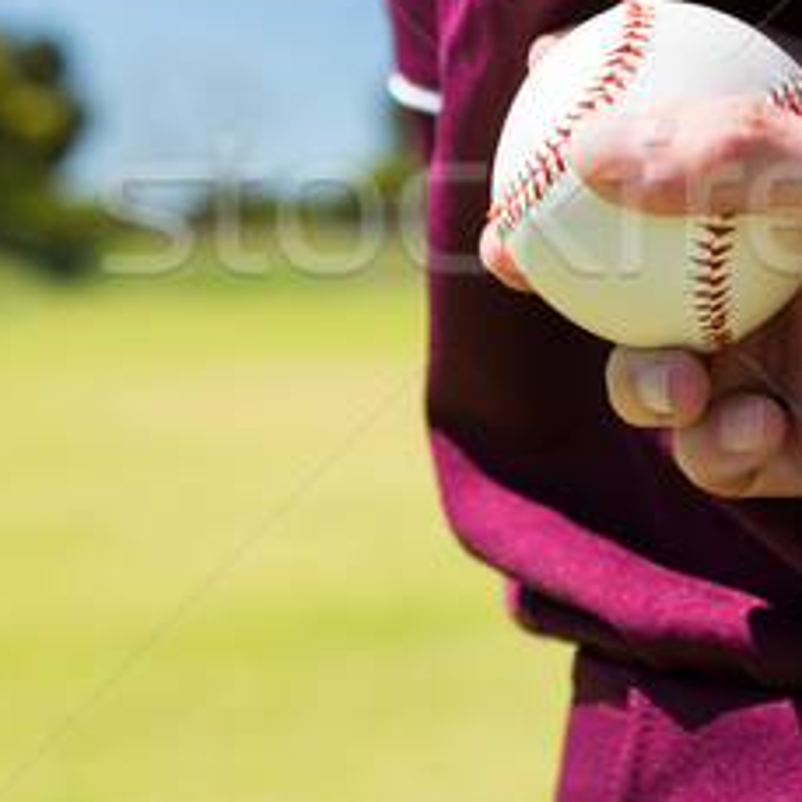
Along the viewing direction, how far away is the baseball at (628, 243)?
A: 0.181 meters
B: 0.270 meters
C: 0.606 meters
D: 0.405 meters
D
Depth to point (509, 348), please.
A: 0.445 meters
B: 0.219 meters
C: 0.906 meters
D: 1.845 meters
A
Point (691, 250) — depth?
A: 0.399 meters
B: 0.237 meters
A
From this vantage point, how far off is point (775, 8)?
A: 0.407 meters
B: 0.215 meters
A
